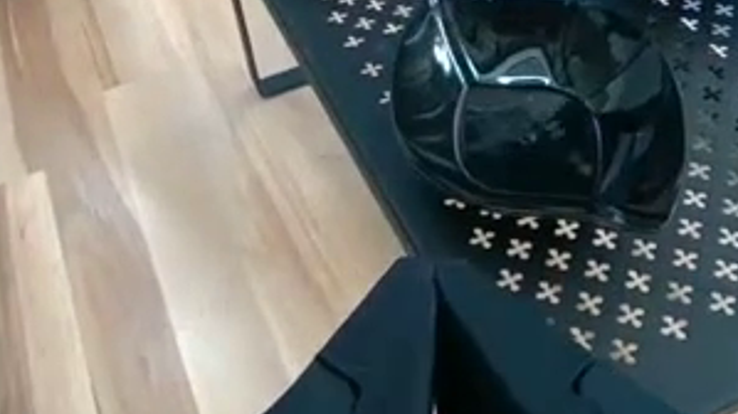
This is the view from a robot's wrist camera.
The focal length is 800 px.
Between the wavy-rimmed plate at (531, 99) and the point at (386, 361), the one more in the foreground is the point at (386, 361).
